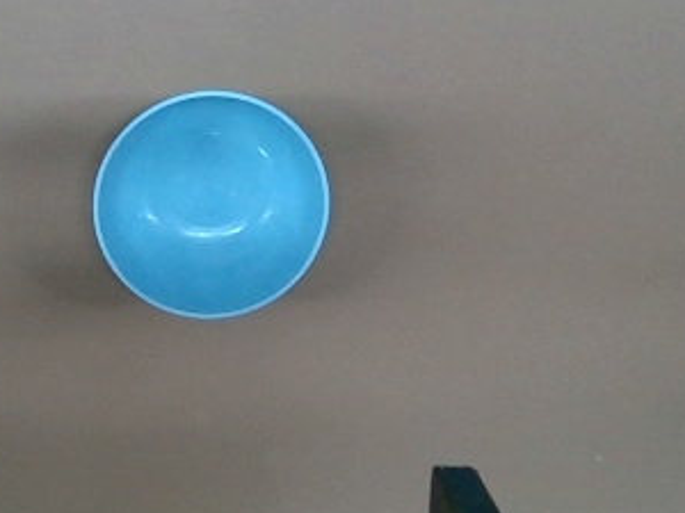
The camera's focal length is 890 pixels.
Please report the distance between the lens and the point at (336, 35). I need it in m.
about 0.533 m
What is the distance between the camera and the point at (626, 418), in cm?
about 66.4 cm
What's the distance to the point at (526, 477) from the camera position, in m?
about 0.664 m
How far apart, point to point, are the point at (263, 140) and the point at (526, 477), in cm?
about 31.6 cm
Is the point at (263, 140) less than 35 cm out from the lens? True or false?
false
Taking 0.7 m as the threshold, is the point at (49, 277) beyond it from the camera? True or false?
false
